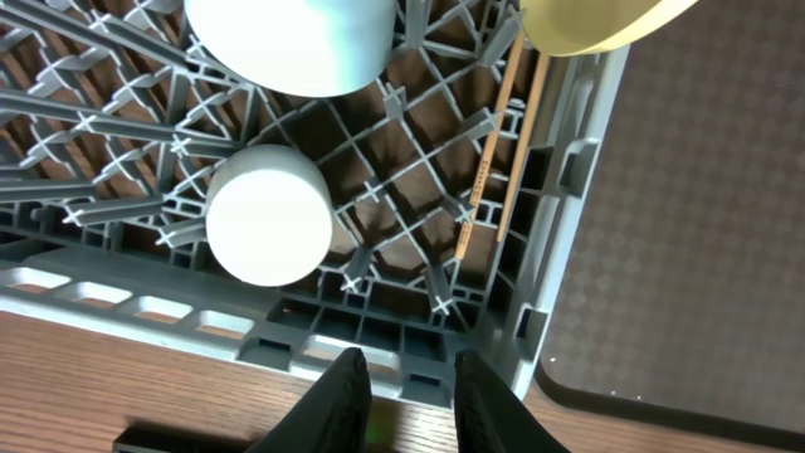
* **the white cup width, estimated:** 6 cm.
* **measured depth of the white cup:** 19 cm.
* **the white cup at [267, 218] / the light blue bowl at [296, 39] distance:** 9 cm.
